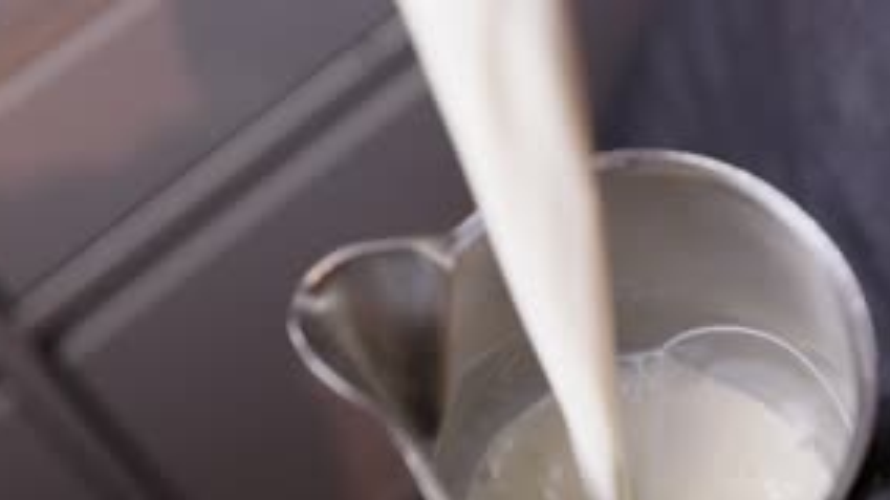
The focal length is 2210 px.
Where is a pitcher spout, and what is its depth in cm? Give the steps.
Location: (378, 331)
Edges: (353, 246), (407, 438)
Size in pixels = √((407 - 353)² + (438 - 246)²) = 199 px
Actual size ≈ 3.3 cm
Distance = focal length × actual size / size in pixels = 2210 × 3.3 / 199 = 36.6 cm
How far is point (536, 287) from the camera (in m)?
0.377
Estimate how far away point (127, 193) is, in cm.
54.1
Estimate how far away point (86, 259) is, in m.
0.548
